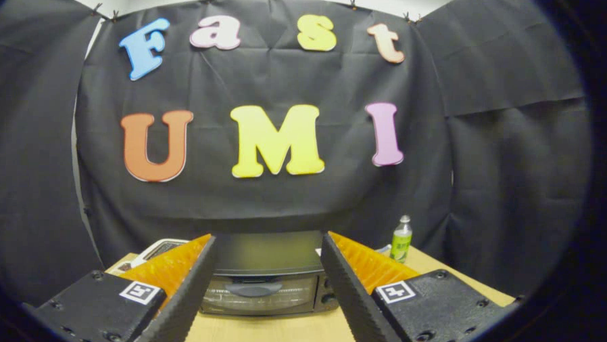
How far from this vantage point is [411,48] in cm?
93.9

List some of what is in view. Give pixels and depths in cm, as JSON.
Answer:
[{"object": "toaster oven", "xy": [265, 285], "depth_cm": 36.6}]

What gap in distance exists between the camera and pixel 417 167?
0.95 metres

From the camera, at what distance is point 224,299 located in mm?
360

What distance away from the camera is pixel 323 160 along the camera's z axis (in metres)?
0.85

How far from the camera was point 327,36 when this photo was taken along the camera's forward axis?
85.1 centimetres

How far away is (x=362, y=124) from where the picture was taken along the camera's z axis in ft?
2.90

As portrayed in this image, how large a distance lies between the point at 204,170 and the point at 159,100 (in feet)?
1.24

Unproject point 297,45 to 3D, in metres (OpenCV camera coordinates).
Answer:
(-0.008, -0.633, 0.816)

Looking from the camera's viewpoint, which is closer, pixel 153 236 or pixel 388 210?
pixel 153 236

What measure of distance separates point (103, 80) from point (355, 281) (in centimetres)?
110.0

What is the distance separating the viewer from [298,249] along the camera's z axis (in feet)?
1.64

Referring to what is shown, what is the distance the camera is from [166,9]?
0.61 m

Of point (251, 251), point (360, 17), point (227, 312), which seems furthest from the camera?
point (360, 17)

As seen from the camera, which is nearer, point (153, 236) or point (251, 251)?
point (251, 251)

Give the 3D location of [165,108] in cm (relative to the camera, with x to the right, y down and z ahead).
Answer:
(-52.6, -27.3, 68.3)

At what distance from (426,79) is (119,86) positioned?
1522 mm

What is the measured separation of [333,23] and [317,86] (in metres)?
0.46
